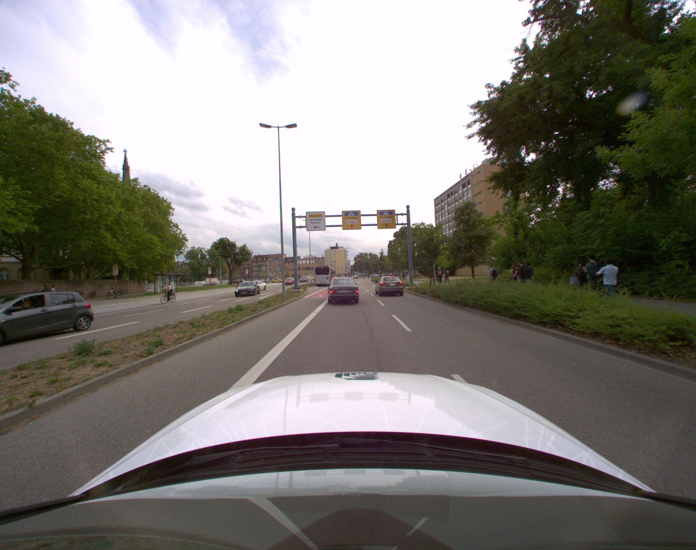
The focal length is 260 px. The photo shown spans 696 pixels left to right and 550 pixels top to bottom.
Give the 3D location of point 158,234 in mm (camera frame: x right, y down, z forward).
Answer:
(-27339, -5348, 36557)

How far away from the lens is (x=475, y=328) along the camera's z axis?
699 centimetres

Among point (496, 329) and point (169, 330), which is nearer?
point (496, 329)

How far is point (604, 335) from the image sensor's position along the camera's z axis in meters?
5.20

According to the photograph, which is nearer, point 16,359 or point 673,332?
point 673,332

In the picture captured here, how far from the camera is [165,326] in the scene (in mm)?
8087

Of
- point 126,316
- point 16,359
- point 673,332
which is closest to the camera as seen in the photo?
point 673,332

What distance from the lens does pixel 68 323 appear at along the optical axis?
8.95m

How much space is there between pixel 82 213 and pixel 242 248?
39627 mm

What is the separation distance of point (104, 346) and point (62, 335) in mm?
5117

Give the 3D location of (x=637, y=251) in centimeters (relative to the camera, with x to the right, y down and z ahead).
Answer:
(1123, -86, 1026)

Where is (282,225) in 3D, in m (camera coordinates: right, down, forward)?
(-5.01, -3.33, 18.54)

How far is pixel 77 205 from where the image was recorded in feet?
66.1

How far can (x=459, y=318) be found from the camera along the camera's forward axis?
855cm

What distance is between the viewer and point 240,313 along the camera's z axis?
33.6ft

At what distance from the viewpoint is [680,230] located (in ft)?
31.3

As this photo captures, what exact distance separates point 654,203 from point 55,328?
25109 millimetres

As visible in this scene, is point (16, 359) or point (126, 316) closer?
point (16, 359)

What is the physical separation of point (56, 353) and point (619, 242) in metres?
18.6

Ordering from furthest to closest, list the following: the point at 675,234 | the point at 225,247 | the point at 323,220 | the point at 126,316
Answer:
the point at 225,247, the point at 323,220, the point at 126,316, the point at 675,234

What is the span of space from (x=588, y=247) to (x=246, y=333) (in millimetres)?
14023

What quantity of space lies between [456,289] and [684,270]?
286 inches

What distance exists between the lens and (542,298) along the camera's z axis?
670 cm
